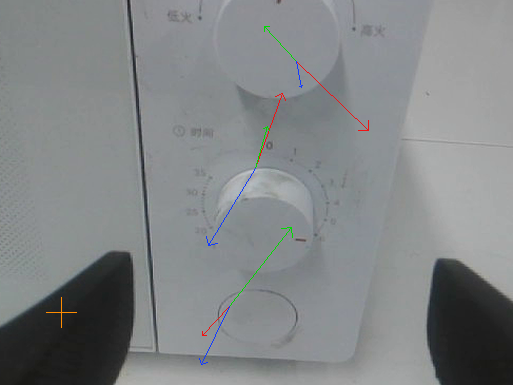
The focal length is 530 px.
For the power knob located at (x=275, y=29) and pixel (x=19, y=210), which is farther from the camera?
Pixel (x=19, y=210)
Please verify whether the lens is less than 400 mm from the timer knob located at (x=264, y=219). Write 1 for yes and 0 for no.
1
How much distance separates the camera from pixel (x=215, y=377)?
Roughly 270 mm
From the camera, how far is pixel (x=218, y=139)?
Roughly 186 mm
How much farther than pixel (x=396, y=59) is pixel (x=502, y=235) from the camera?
Roughly 185 mm
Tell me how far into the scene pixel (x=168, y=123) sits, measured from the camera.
Roughly 183 mm
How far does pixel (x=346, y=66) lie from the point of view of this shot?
Roughly 168 mm
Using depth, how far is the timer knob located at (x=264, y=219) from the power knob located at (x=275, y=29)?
Roughly 68 mm
